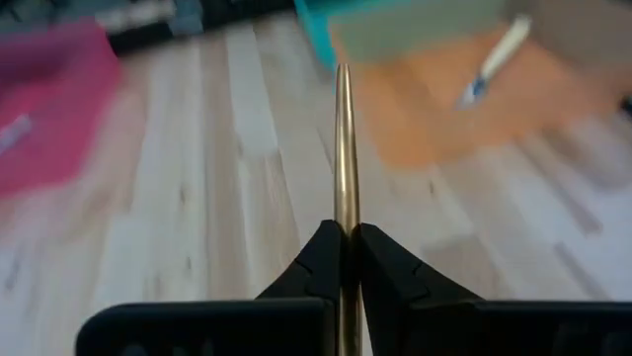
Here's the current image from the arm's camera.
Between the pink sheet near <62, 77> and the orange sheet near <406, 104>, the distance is 51.3 cm.
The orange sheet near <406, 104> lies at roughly 34.4 cm from the camera.
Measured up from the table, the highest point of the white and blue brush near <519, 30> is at 2.0 cm.
